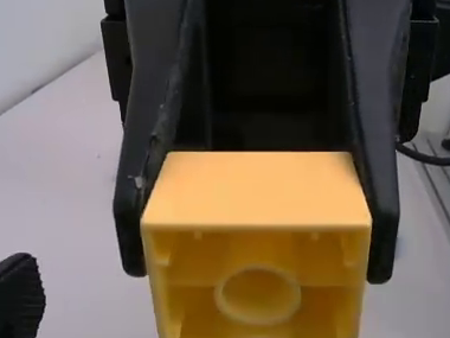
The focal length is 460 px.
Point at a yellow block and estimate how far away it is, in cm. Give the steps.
Pixel: (256, 191)
Edges: (147, 270), (366, 270)
Size in the image = 366 − 147 = 219 px
True size ≈ 3.0 cm
Depth = focal length × true size ÷ size in the image = 460 × 3.0 ÷ 219 = 6.3 cm
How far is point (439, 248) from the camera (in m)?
0.643
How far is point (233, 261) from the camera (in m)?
0.063
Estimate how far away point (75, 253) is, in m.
0.463
